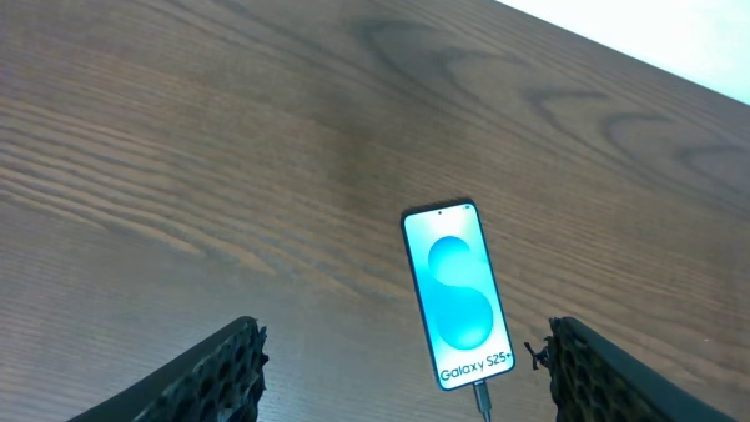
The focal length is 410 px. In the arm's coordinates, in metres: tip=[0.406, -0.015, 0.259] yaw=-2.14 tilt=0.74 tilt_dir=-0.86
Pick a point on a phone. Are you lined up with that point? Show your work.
Phone: at (467, 333)
Spot straight below the gripper: (321, 311)
Offset right in the image ~ 0.127 m
Offset up in the image ~ -0.017 m
Image right, in the arm's axes = (cos(yaw), sin(yaw)) = (cos(-2.14), sin(-2.14)) = (-0.539, -0.842)
Image up, in the arm's axes = (-sin(yaw), cos(yaw)) = (0.842, -0.539)
Move = offset right * image right + offset up * image up = 0.127 * (-0.539, -0.842) + (-0.017) * (0.842, -0.539) = (-0.083, -0.098) m
New position = tip + move = (0.406, -0.015) + (-0.083, -0.098) = (0.323, -0.113) m
Length of the move = sqrt((-0.083)**2 + (-0.098)**2) = 0.128 m
Lined up (within 0.02 m)? 0.128 >= 0.02, so no
